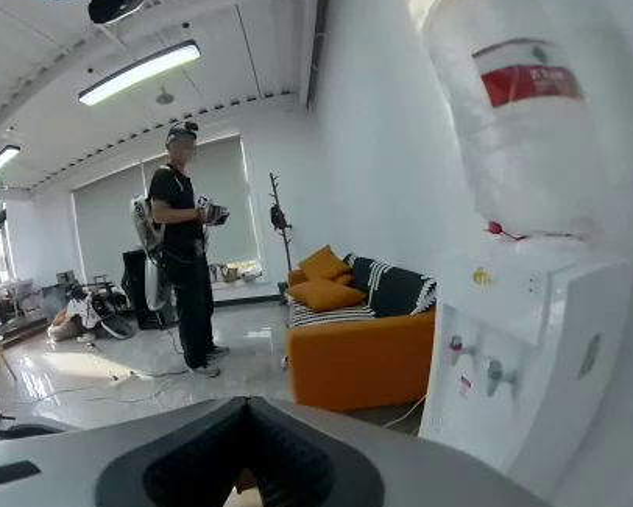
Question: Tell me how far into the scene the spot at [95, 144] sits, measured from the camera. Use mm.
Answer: 2482 mm

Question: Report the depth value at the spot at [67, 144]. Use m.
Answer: 2.091 m

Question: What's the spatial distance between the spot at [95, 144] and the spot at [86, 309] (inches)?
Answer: 100.7 in

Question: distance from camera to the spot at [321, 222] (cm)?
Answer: 319.0 cm

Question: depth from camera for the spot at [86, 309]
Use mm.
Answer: 1936 mm

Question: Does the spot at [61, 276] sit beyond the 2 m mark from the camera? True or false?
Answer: True

